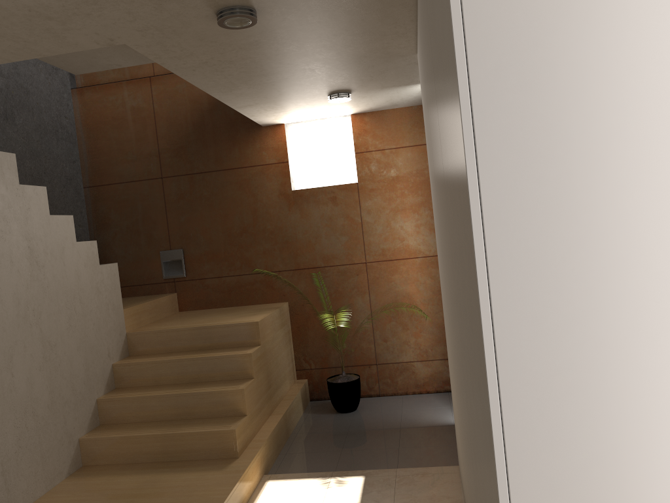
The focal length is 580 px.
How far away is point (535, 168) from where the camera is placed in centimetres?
109

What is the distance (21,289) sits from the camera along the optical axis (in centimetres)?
334

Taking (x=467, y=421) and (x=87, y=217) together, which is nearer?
(x=467, y=421)

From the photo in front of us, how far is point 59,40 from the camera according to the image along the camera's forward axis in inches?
103

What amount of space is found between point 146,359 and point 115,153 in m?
2.18

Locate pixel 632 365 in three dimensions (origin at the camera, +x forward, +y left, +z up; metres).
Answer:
(1.08, -0.56, -0.21)

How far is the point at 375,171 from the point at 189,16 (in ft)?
9.18

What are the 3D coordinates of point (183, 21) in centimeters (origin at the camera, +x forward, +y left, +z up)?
(256, 67, 101)

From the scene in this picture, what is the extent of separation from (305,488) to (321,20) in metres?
2.61

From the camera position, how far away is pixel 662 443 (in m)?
1.08

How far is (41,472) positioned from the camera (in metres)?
3.35

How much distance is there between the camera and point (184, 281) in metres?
5.41

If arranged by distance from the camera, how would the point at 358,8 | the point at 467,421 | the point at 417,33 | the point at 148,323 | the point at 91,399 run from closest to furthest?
the point at 467,421 → the point at 358,8 → the point at 417,33 → the point at 91,399 → the point at 148,323

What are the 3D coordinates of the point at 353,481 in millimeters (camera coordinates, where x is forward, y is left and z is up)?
(3492, -112, -1380)

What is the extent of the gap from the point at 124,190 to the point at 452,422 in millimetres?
3572

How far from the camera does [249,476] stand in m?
3.44

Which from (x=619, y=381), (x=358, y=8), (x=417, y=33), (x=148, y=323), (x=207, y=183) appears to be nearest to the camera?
(x=619, y=381)

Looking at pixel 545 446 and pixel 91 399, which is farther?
pixel 91 399

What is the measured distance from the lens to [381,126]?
5075 millimetres

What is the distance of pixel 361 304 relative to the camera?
5.19m

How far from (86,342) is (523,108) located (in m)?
3.59

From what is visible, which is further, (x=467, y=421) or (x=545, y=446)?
(x=467, y=421)

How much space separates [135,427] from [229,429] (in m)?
0.72
